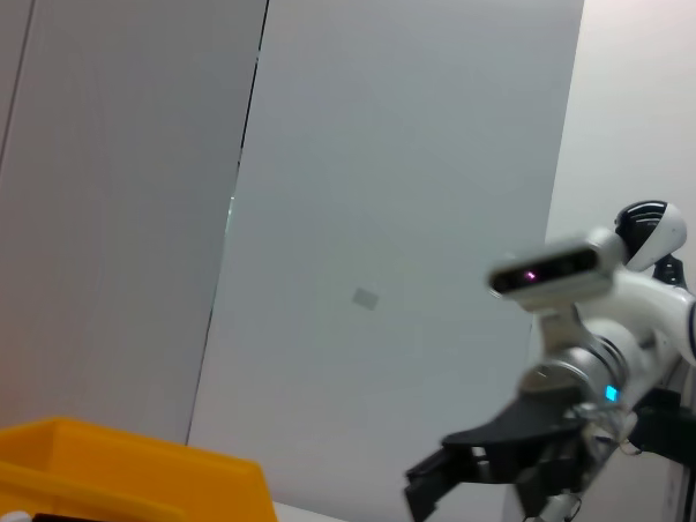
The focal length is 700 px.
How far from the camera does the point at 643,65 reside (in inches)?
98.59

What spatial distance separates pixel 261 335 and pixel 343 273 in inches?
5.25

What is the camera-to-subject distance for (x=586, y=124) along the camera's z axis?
252.0 cm

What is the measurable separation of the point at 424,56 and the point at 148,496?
0.611m

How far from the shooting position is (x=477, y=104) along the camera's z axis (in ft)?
2.866

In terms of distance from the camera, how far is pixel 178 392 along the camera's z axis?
86.9 centimetres

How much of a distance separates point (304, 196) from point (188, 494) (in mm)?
449

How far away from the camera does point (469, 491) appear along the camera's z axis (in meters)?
0.843

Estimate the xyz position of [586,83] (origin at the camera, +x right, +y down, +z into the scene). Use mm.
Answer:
(850, -632, 2533)

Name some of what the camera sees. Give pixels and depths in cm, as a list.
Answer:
- trash can [119,475]: 56.5 cm

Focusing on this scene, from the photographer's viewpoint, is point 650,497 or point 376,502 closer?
point 376,502

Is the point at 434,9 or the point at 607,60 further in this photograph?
the point at 607,60

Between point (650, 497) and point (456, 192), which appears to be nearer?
point (456, 192)

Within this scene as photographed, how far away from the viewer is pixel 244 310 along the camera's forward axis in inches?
35.82

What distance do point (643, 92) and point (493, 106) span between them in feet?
6.168

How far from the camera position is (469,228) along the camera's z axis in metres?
0.864

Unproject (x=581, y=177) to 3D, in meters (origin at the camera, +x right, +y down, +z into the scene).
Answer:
(0.824, -0.297, 2.509)

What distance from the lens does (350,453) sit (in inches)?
34.21
